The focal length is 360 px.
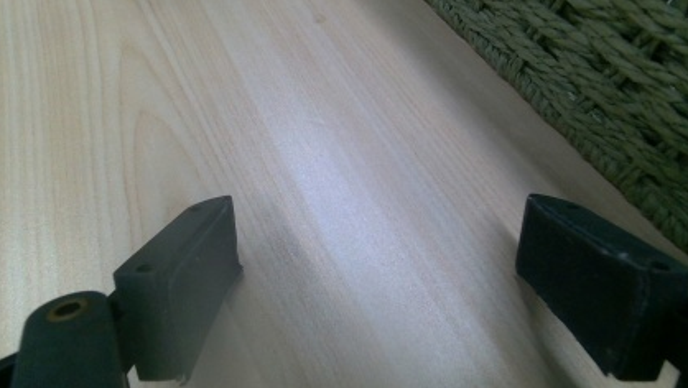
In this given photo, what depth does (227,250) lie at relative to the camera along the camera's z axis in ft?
0.274

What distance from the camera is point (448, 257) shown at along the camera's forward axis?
0.339 ft

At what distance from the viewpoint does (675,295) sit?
57 mm

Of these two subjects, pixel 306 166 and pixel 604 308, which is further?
pixel 306 166

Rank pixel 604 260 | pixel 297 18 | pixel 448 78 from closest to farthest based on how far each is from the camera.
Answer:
pixel 604 260
pixel 448 78
pixel 297 18

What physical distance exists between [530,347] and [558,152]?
65 millimetres

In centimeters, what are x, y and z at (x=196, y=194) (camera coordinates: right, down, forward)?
(-4.7, 0.0, 11.4)

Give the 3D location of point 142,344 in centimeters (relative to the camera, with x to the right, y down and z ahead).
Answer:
(-3.5, 2.6, 6.1)

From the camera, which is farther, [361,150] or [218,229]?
[361,150]

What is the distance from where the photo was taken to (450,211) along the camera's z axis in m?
0.110

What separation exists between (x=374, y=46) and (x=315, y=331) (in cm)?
11.3

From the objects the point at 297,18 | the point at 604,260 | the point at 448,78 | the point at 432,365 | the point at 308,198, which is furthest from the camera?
the point at 297,18

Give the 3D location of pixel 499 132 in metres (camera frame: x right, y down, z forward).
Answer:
(0.054, -0.022, 0.124)

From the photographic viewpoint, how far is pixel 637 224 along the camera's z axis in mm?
106

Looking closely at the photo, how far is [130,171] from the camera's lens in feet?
0.390

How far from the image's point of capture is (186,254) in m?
0.067

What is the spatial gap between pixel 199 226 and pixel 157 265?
0.015 m

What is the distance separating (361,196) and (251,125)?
48 mm

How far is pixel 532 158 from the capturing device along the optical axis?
119 mm

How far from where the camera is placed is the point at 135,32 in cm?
15.5

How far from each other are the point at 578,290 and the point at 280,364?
70 millimetres

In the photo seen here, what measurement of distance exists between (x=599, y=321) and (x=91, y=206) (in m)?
0.137

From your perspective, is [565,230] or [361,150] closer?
[565,230]
